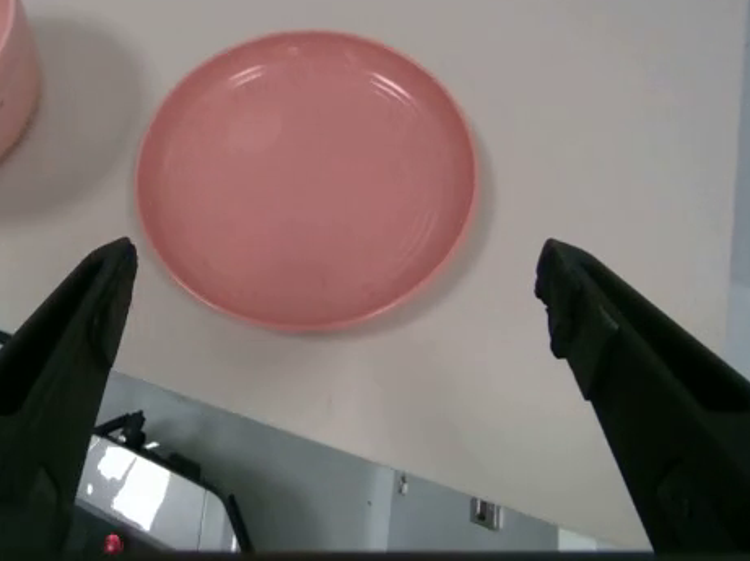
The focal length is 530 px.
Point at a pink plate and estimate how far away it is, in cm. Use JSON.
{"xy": [306, 174], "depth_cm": 29.1}
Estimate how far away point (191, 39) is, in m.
0.329
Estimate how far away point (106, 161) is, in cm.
30.1
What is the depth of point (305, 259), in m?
0.273
